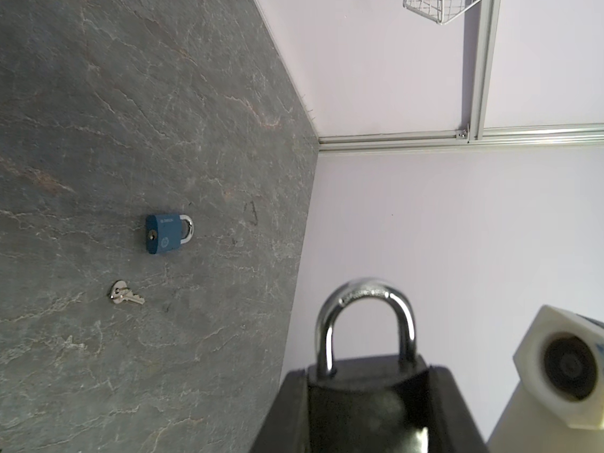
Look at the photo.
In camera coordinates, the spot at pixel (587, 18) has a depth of 50.5 centimeters.
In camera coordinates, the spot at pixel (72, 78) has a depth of 32.4 centimeters.
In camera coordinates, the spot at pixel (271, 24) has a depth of 65.4 centimeters.
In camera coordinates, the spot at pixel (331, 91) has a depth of 79.7 centimeters.
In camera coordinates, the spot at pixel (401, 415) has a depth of 8.4 centimeters.
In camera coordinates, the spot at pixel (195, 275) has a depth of 48.2 centimeters.
